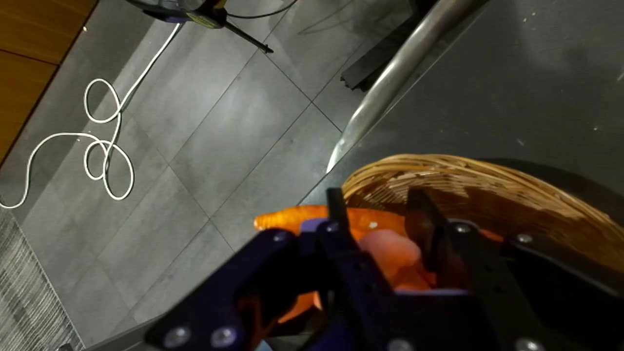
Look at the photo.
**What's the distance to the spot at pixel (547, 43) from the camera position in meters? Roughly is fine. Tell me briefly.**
The depth is 0.2 m.

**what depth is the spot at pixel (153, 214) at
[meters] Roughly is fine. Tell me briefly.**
Depth: 1.5 m.

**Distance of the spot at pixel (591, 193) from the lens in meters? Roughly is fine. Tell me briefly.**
It's roughly 0.2 m from the lens.

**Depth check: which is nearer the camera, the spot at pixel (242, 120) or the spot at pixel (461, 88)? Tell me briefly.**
The nearer one is the spot at pixel (461, 88).

